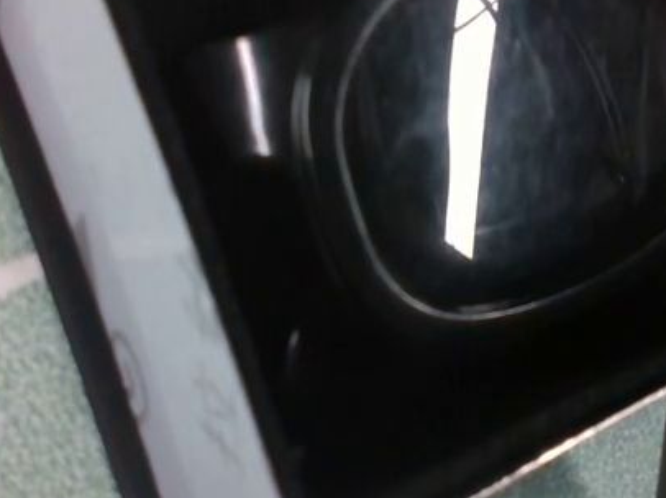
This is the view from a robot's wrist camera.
What is the depth value of the surface at (66, 477)? Answer in a sentence.
=> The depth of the surface at (66, 477) is 0.106m.
Along the viewing direction, how far away is the surface at (27, 431)? Answer in a sentence.
=> Measured from the camera, the surface at (27, 431) is 0.106m away.
please estimate depth for the surface at (579, 482)
Answer in a sentence.
=> The camera's distance to the surface at (579, 482) comes out to 0.129m.
Please estimate how far the surface at (159, 426) lies from the surface at (579, 482). Answer in a sentence.
=> As the crow flies, the surface at (159, 426) to the surface at (579, 482) is 0.059m.
The surface at (0, 341): more than 0.06m from the lens or not? (Y/N)
=> Y
From this vantage point, how far off is the surface at (159, 426)? Answer in a sentence.
=> From where the picture was taken, the surface at (159, 426) is about 0.099m away.
Find the depth of the surface at (69, 326). Answer in a sentence.
=> The surface at (69, 326) appears at a camera distance of 0.107m.
